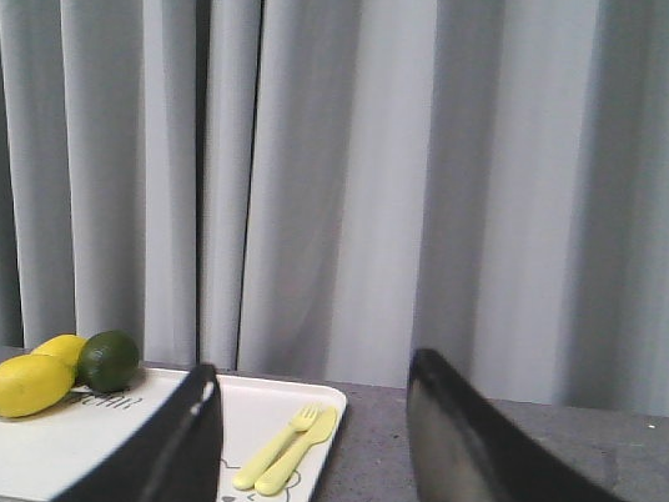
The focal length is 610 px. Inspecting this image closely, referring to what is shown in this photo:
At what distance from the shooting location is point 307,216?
77.4cm

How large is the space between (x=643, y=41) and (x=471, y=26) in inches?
7.22

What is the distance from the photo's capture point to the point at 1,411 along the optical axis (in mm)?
629

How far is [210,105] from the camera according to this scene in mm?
735

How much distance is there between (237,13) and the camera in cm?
69.4

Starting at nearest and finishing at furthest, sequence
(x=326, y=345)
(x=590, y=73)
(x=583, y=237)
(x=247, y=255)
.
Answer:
(x=590, y=73) < (x=583, y=237) < (x=247, y=255) < (x=326, y=345)

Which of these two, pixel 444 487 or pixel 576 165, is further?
pixel 576 165

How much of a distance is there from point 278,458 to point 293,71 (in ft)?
1.398

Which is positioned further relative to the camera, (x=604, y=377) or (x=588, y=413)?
(x=604, y=377)

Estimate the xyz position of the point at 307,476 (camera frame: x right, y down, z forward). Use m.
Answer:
(-0.024, 0.201, 0.556)

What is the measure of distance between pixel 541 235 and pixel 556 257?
3.0 cm

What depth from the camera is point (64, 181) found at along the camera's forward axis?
827mm

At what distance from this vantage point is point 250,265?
764 millimetres

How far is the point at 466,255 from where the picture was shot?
772 millimetres

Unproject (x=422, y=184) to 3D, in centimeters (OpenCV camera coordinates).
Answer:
(10.1, -7.7, 71.2)

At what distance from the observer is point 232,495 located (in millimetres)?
528

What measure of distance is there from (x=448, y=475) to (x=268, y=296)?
692mm

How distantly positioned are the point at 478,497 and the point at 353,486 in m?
0.508

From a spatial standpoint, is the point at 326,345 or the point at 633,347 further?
the point at 326,345

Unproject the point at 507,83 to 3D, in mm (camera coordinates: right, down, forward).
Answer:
(200, -194, 719)

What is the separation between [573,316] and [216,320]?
429mm

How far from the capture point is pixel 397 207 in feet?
2.418

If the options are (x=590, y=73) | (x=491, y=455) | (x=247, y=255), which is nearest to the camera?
(x=491, y=455)
